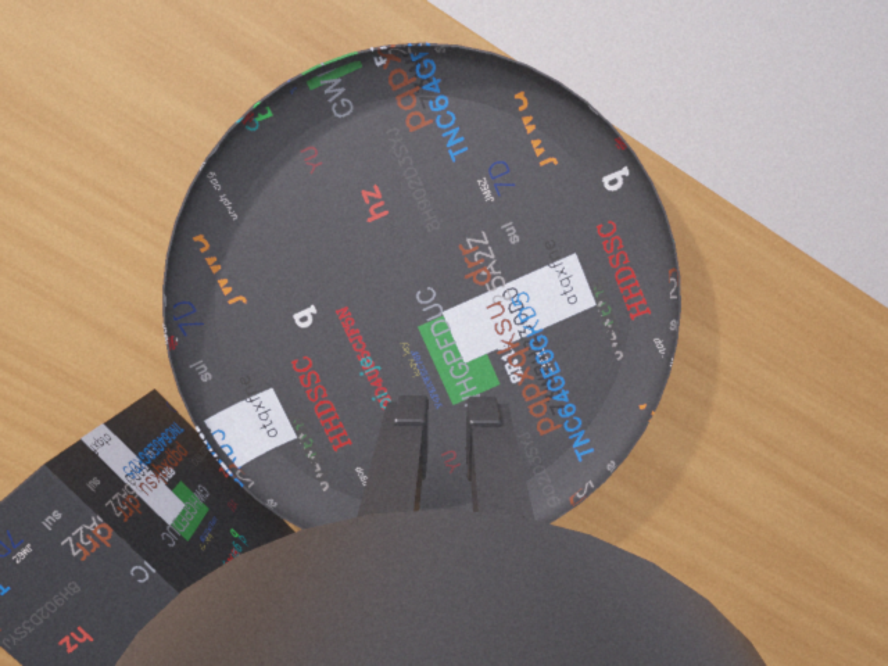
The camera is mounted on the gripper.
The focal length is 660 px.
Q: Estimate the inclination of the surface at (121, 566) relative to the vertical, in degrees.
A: 90 deg
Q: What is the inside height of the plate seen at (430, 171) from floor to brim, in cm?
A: 1.3 centimetres
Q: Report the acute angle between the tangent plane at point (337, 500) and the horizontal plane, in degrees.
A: 18 deg
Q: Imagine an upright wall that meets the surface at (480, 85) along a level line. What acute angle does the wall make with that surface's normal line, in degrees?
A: 21 deg
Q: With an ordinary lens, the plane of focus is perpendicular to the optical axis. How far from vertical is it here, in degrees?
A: 80 deg
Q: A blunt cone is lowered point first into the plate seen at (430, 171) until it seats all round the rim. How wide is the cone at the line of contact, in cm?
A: 22.2 centimetres
